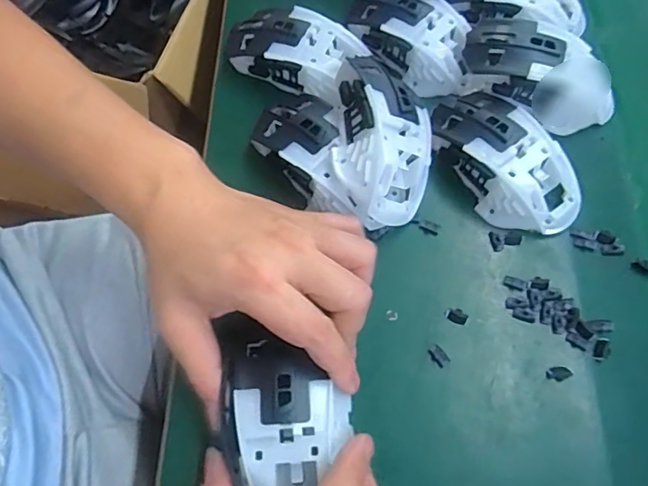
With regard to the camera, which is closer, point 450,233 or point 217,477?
point 217,477

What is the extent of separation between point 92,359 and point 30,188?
1.034ft

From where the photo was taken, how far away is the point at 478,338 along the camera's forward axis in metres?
0.310

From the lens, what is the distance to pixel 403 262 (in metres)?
0.330

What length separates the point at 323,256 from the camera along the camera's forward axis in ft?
0.906

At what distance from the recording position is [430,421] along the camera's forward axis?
0.956ft

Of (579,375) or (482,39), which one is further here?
(482,39)

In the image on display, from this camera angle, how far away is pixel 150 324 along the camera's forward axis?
40.7 centimetres

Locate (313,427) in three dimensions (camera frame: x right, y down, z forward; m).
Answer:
(-0.006, 0.095, 0.262)

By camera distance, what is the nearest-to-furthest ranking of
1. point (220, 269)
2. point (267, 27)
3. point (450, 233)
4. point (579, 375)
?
point (220, 269)
point (579, 375)
point (450, 233)
point (267, 27)

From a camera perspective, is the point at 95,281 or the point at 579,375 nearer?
the point at 579,375

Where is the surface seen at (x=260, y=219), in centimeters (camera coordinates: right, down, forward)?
(-3.6, -1.3, 28.4)

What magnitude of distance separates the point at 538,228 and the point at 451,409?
0.131 m

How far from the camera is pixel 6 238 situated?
1.407 feet

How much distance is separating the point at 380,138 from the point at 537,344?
15.7 centimetres

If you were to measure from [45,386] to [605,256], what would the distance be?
38.4 cm

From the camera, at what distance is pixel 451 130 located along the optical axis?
344mm

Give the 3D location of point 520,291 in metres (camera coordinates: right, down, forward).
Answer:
(0.123, 0.031, 0.319)

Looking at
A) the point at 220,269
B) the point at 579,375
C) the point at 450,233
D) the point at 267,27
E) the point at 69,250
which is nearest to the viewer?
the point at 220,269

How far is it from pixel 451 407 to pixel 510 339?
0.184ft

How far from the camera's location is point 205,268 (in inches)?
10.35

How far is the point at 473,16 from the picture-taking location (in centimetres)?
38.4

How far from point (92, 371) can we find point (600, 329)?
0.357m
